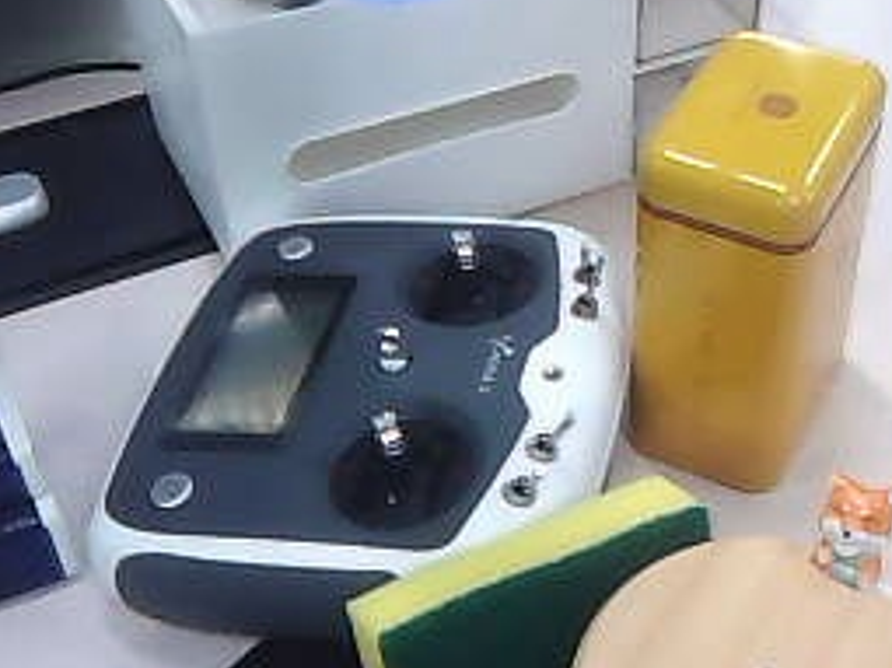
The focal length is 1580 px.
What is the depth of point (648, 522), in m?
0.46
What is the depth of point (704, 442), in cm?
55.7
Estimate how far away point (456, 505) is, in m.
0.48
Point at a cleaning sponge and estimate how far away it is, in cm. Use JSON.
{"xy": [463, 638], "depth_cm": 43.6}
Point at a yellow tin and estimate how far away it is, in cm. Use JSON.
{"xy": [760, 155], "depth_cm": 48.0}
